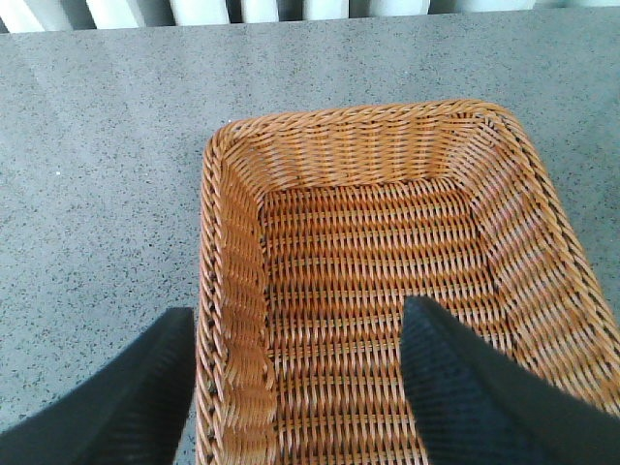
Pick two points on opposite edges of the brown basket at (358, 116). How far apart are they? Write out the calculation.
Physical span ≈ 25.1 cm
Edges: (200, 282), (597, 282)
Apparent span = 597 - 200 = 397 px
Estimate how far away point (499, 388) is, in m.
0.08
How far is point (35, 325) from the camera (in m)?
0.35
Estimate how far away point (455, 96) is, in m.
0.48
